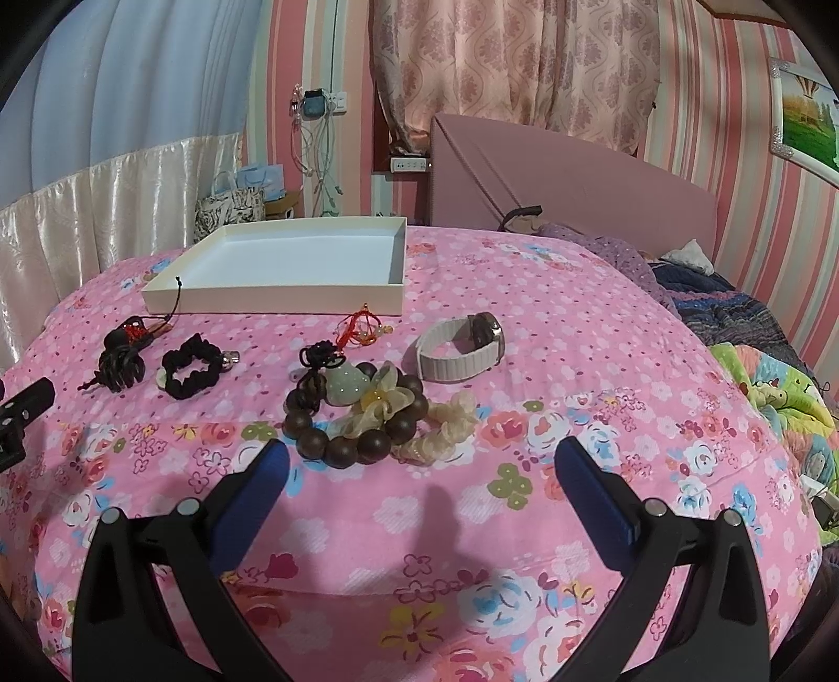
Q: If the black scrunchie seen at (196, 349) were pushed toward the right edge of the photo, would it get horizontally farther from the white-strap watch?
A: No.
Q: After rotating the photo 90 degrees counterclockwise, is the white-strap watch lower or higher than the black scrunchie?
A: Higher.
